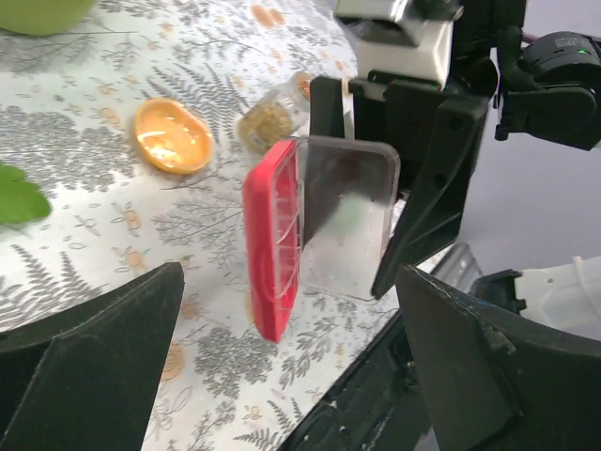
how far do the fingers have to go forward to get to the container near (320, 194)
8.3 cm

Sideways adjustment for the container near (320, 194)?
1.8 cm to the right

